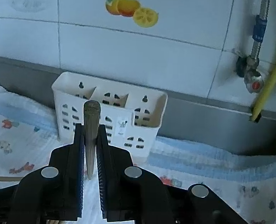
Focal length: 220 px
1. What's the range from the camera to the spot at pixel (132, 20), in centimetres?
37.3 cm
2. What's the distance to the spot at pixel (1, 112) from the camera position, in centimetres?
46.1 cm
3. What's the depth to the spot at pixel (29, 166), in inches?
14.8 in
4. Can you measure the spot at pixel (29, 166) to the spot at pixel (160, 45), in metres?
0.339 m
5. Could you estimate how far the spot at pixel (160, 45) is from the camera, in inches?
15.5 in
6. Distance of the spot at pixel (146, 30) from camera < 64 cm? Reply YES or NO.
YES
